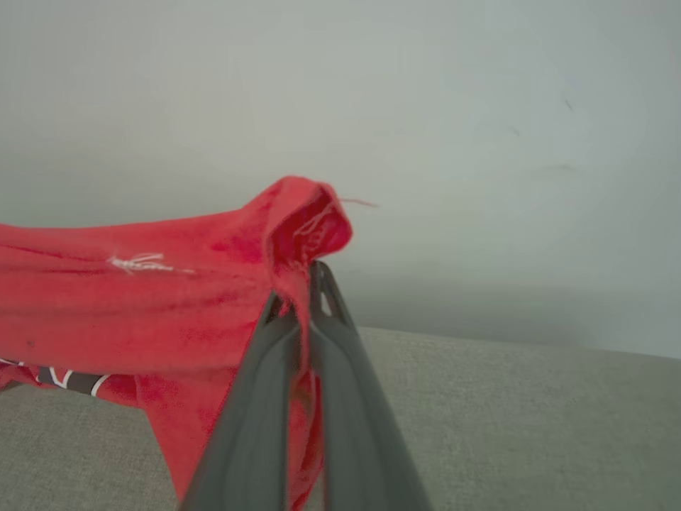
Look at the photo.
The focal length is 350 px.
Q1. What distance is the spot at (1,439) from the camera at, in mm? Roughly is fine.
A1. About 170 millimetres

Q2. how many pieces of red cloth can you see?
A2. there's one piece of red cloth.

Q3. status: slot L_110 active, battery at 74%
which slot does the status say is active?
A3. slot L_110

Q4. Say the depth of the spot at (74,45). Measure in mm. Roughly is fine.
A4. About 209 millimetres

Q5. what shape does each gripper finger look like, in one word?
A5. tapered

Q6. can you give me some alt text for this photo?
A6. a gripper holds up a bright red piece of fabric over a grey surface with a plain pale backdrop.

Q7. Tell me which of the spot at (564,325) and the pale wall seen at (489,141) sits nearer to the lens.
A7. The pale wall seen at (489,141)

